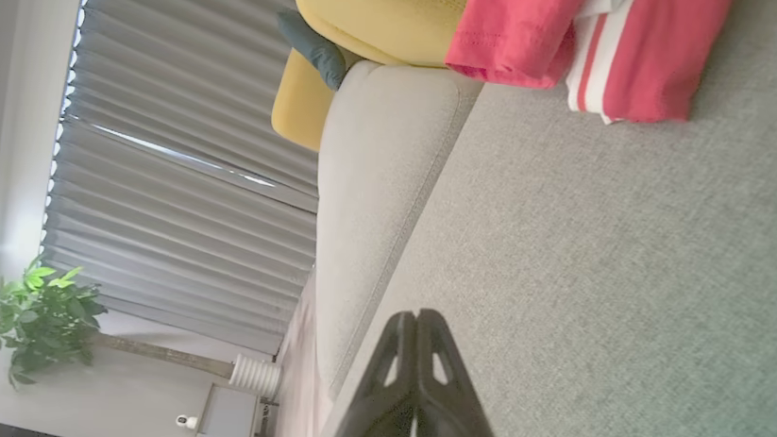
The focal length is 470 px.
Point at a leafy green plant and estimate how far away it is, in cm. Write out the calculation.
Pixel: (43, 325)
Edge pixels: (27, 268), (59, 363)
Size in the image = sqrt((59 - 27)**2 + (363 - 268)**2) = 100 px
True size ~ 69.5 cm
Distance = focal length * true size / size in the image = 470 * 69.5 / 100 = 326.6 cm
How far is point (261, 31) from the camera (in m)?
3.269
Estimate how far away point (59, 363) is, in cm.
323.1
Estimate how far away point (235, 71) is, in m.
3.359
